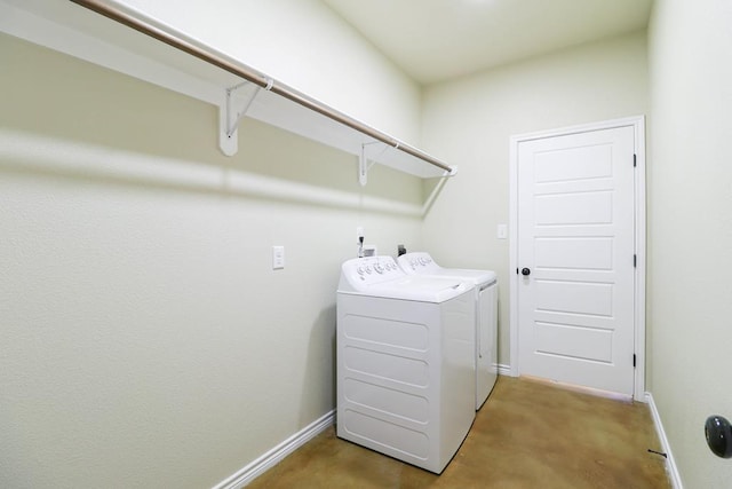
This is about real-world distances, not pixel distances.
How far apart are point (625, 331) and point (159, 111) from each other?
3141 millimetres

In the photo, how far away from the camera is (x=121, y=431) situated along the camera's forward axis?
121 cm

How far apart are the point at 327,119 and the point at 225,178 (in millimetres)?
616

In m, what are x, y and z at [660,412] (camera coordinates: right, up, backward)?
(1.75, -1.00, -2.02)

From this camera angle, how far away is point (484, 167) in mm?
2977

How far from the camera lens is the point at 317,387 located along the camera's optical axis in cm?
205

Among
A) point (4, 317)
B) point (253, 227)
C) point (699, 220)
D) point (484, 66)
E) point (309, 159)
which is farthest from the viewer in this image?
point (484, 66)

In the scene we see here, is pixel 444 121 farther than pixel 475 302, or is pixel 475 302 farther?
pixel 444 121

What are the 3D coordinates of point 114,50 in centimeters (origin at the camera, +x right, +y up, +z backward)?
(-87, 67, -118)

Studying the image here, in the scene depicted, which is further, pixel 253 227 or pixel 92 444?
pixel 253 227

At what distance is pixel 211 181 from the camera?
150 centimetres

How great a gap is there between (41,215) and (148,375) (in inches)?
25.6

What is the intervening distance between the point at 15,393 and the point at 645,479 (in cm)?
255

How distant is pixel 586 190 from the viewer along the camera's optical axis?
8.46 feet

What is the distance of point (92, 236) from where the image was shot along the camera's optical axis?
1.15m

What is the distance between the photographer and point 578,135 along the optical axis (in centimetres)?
261

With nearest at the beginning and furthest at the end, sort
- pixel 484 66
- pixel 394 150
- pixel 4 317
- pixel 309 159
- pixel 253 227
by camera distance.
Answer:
1. pixel 4 317
2. pixel 253 227
3. pixel 309 159
4. pixel 394 150
5. pixel 484 66

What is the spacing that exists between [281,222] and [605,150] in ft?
7.89

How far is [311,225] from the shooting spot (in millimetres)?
2006

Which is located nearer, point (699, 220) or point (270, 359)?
point (699, 220)

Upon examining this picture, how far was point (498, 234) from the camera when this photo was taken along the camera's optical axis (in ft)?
9.57

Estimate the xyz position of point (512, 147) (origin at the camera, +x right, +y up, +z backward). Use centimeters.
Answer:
(123, 81, -284)

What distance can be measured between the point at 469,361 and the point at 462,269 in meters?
1.08
